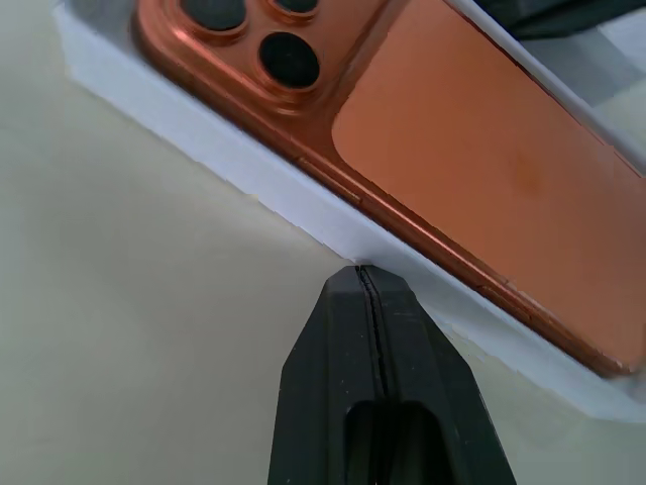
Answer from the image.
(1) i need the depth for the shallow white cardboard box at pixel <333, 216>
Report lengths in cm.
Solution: About 9.0cm.
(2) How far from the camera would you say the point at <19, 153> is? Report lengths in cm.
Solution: About 8.3cm.
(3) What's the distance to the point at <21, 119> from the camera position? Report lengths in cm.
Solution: About 8.4cm.
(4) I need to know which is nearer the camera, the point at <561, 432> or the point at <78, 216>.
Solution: The point at <78, 216>.
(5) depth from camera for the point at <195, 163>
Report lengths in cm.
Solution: About 9.6cm.
